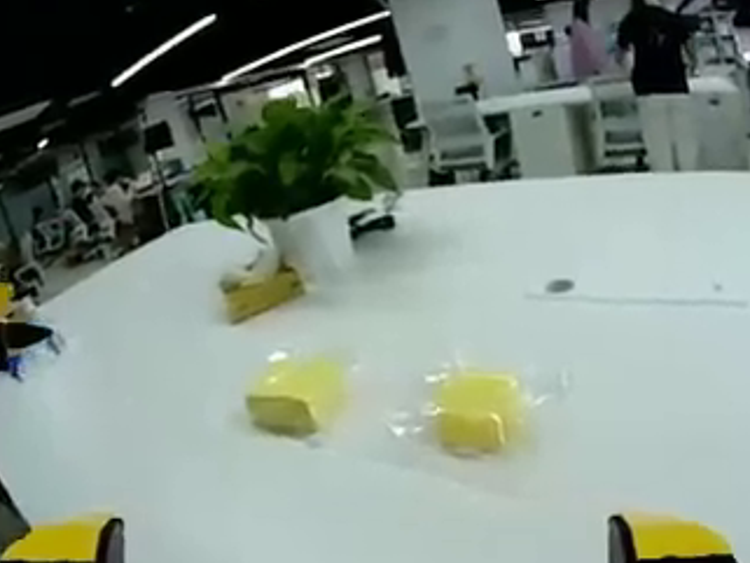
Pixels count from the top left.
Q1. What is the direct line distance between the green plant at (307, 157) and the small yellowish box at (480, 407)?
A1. ~56 centimeters

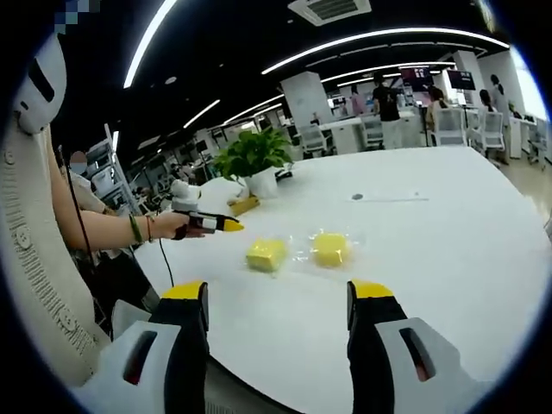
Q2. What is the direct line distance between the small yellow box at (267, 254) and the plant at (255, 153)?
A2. ~50 centimeters

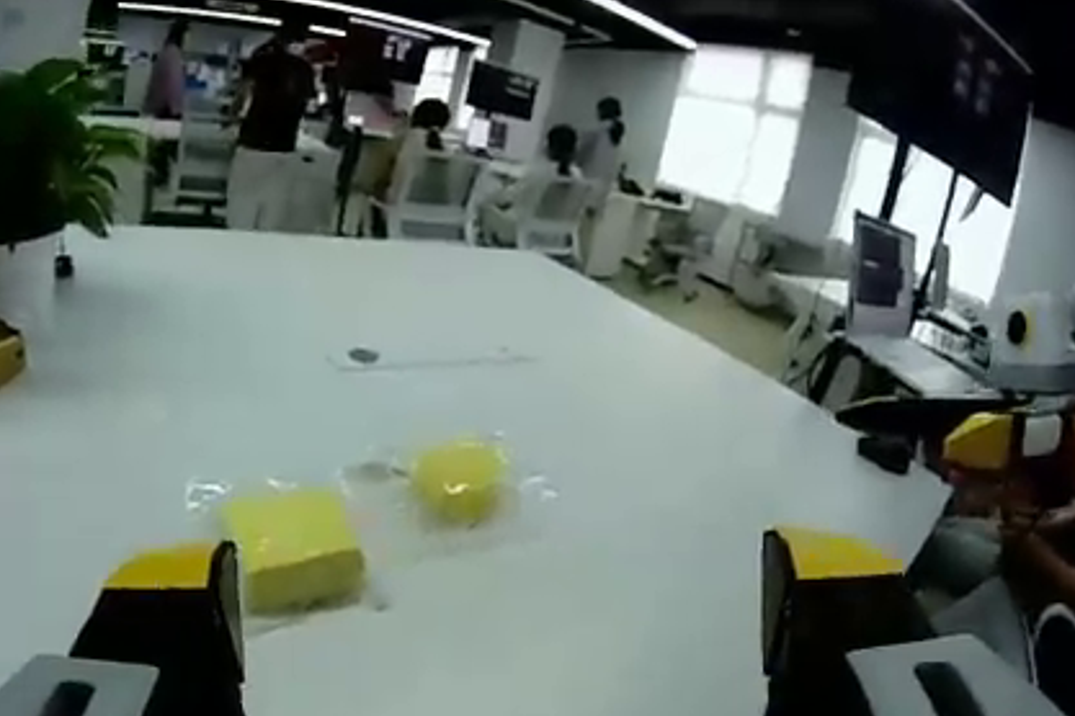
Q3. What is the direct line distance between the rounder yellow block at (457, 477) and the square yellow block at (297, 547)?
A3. ~16 centimeters

